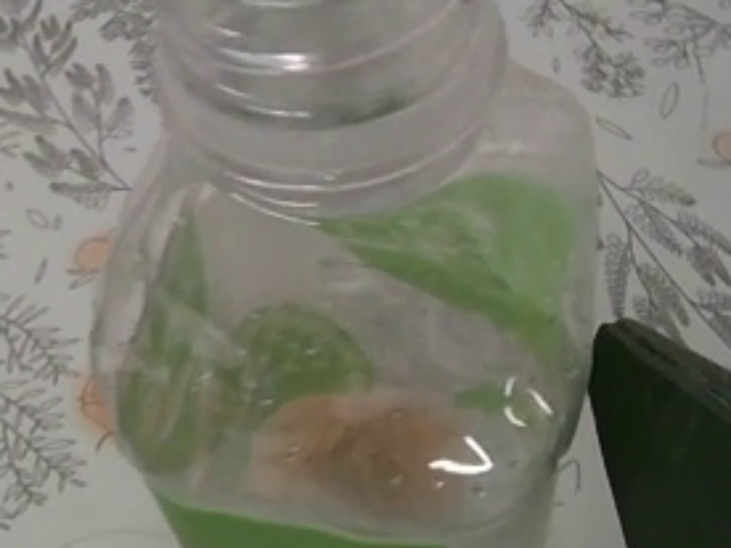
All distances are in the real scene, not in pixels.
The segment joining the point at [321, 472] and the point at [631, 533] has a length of 4.6 centimetres.
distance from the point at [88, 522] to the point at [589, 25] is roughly 19.5 centimetres
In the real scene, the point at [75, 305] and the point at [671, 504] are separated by 17.4 centimetres, point to point.
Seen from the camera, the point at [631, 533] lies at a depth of 13.6 centimetres.
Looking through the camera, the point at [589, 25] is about 30.4 centimetres away.
